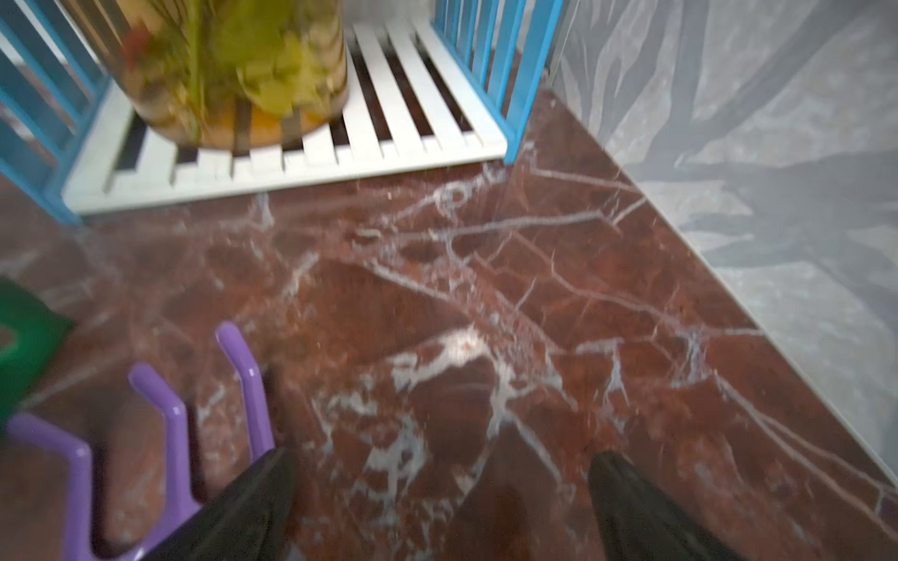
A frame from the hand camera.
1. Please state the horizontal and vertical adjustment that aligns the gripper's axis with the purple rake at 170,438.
left 0.110 meters and down 0.022 meters
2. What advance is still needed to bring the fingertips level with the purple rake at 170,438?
0.025 meters
